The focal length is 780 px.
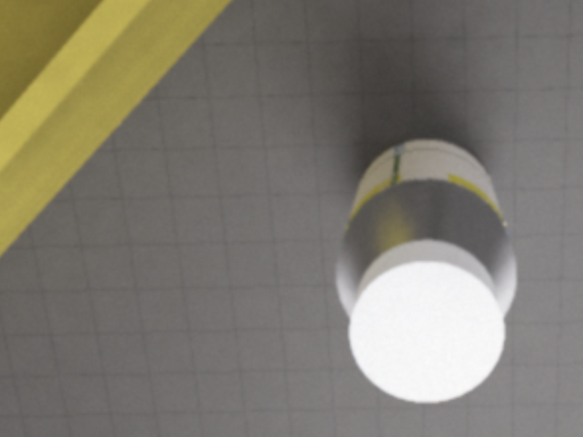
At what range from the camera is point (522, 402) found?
0.857 feet

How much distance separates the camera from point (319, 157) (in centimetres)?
24.7

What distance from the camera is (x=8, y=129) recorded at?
0.175 m

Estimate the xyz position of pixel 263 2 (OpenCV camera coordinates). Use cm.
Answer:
(-0.7, -6.3, 23.6)

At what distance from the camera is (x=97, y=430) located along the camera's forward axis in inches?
11.42

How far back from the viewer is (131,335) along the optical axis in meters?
0.276

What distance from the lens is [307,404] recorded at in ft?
0.900

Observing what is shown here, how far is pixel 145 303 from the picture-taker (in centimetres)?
27.2

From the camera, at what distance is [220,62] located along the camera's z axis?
0.243 metres
